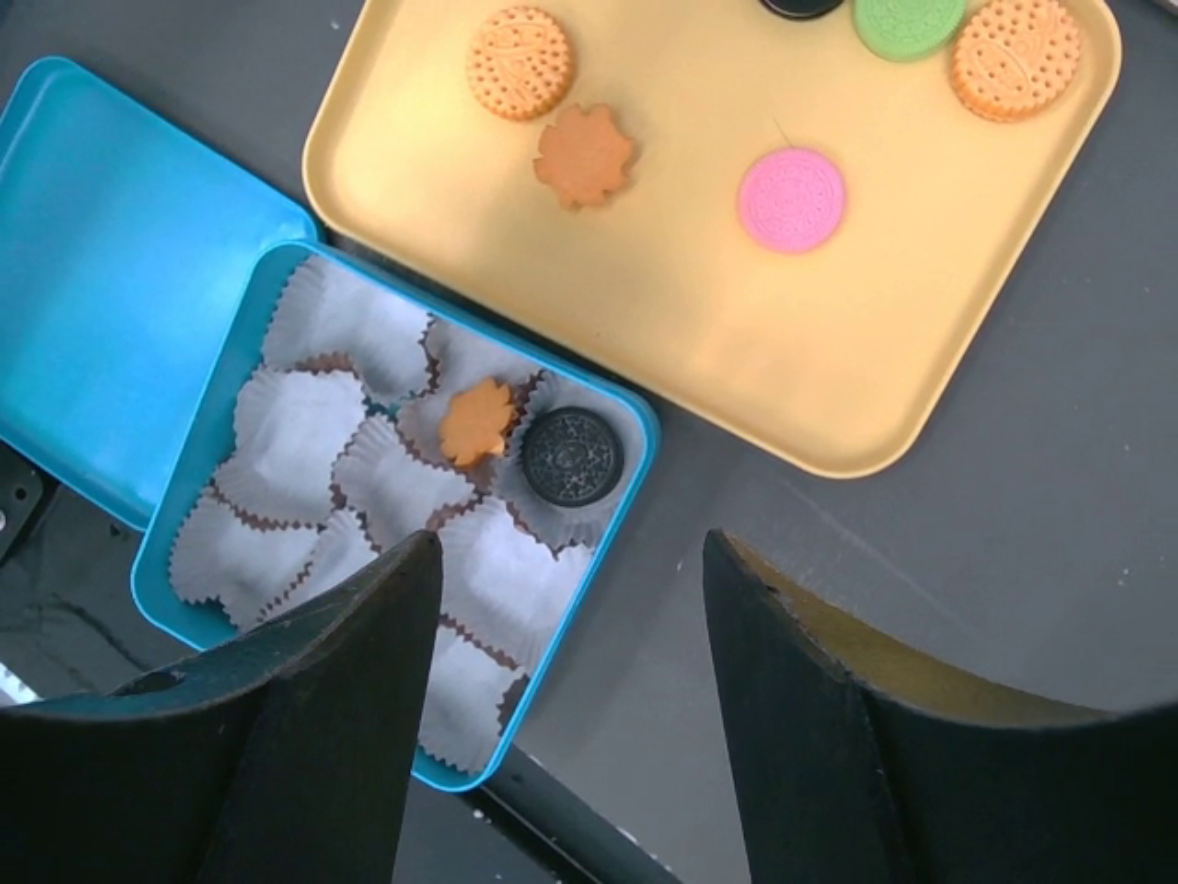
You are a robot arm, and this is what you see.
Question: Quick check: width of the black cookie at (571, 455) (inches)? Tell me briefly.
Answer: Looks like 1.8 inches.

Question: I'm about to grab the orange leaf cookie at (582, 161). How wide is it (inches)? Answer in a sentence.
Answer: My estimate is 1.5 inches.

